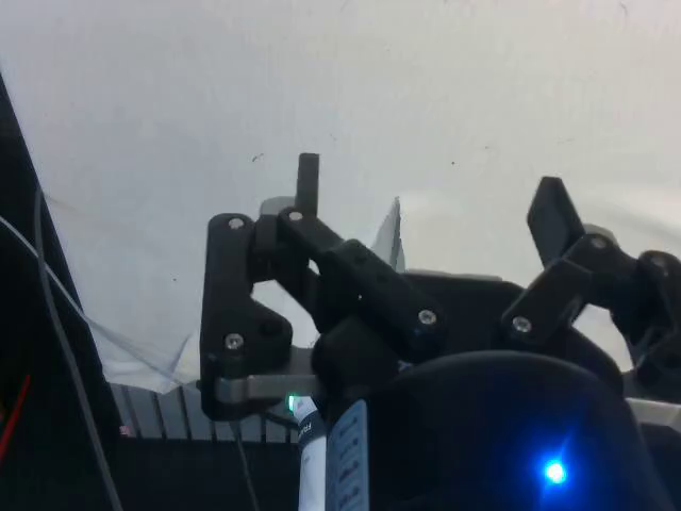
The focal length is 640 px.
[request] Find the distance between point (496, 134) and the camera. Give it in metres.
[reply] Estimated at 0.627 m.
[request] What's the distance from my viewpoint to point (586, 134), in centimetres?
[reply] The depth is 62.6 cm.
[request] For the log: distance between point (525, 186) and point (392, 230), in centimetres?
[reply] Approximately 14.5 cm.
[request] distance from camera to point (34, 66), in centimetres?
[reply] I'd estimate 58.0 cm.
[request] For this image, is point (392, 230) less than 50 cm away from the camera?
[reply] No
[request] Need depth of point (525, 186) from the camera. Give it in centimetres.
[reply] Its depth is about 67.3 cm.
